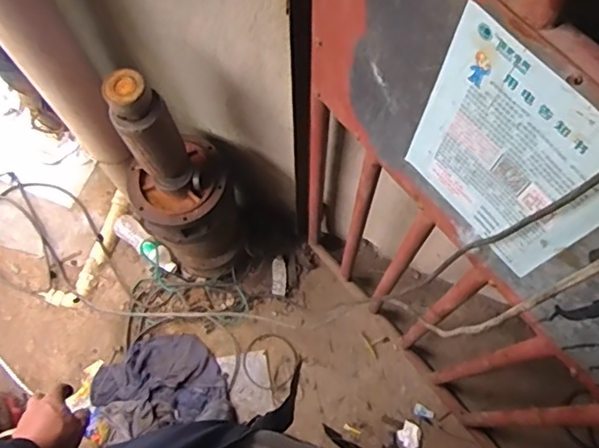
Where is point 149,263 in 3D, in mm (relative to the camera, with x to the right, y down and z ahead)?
(-425, 113, 1618)

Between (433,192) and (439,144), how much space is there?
0.355 feet

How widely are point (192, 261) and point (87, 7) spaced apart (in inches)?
27.66

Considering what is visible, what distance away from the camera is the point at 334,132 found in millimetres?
1036

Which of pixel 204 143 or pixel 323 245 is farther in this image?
pixel 323 245

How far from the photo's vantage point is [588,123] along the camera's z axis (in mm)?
453

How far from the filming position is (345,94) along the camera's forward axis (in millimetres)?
797

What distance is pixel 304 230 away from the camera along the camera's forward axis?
1.52 metres

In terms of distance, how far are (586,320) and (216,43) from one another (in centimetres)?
71.1

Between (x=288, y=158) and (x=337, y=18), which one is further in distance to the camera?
(x=288, y=158)

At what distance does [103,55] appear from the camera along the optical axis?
3.689 ft

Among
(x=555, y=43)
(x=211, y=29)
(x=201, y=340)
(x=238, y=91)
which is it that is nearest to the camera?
(x=555, y=43)

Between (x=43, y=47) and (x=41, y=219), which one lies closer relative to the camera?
(x=43, y=47)

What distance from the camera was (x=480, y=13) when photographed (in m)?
0.48

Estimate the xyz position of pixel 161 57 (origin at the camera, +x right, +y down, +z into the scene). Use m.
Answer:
(-0.266, -0.323, 1.104)

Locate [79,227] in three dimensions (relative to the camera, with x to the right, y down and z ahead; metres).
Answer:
(-0.639, 0.011, 1.657)

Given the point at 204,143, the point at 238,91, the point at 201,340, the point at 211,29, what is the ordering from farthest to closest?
the point at 201,340
the point at 204,143
the point at 238,91
the point at 211,29

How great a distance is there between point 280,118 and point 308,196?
0.818 feet

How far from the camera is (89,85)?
1.15 meters

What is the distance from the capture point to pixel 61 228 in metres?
1.66

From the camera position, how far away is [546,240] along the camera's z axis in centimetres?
59.9

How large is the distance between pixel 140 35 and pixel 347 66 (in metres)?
0.50

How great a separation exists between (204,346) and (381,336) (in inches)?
18.84
